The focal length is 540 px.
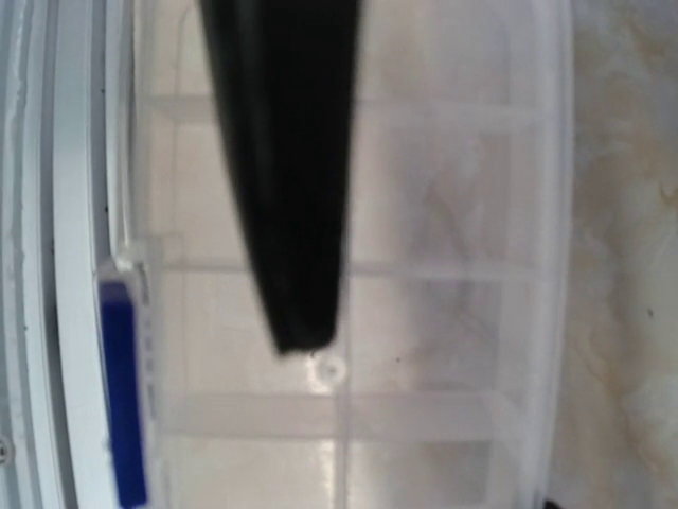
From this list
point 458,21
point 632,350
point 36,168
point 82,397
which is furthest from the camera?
point 36,168

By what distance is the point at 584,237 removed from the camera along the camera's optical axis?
0.489 ft

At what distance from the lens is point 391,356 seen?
0.158m

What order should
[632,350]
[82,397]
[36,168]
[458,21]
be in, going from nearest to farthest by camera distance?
[632,350] → [458,21] → [82,397] → [36,168]

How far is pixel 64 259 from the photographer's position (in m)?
0.203

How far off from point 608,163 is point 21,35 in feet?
0.872

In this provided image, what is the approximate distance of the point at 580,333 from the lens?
0.145 meters

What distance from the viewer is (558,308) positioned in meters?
0.146

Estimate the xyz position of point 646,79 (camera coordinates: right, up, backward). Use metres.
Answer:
(0.097, 0.055, -0.150)

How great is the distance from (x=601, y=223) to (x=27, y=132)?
234 mm

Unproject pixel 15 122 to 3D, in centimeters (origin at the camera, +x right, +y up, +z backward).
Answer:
(-14.8, 6.1, -22.5)

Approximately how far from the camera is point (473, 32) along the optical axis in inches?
6.27

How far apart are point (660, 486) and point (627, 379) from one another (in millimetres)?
32

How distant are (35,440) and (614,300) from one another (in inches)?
8.38

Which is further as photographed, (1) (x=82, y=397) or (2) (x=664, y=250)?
(1) (x=82, y=397)

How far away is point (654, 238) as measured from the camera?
14.3cm

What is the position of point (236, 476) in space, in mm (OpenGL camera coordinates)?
(-32, -73, -168)

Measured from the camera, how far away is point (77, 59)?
22.1 centimetres

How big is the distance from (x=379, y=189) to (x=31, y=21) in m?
0.204

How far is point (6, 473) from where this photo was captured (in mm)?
193

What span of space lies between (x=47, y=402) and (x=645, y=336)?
0.692ft

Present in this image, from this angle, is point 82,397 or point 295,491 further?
point 82,397
